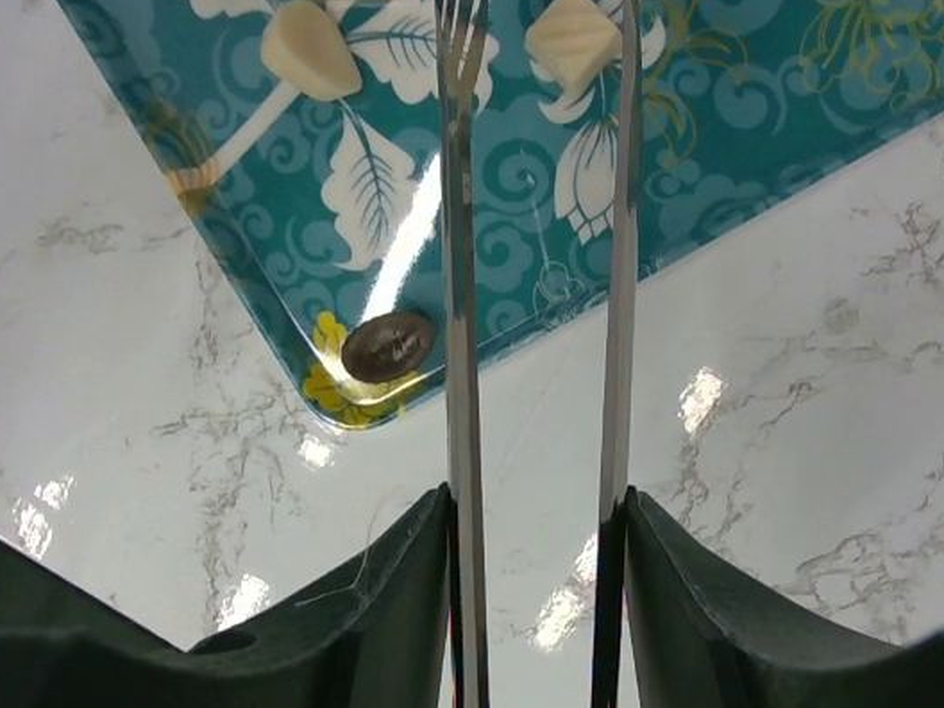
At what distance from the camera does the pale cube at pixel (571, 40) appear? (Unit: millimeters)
About 233 millimeters.
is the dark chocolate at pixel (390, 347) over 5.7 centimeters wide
No
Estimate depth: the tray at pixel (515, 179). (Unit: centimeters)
25.8 centimeters or so.
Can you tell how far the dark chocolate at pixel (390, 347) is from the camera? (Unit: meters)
Roughly 0.259 meters.
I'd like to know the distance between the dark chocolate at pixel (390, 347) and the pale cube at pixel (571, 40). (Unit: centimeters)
Estimated: 12.3 centimeters.
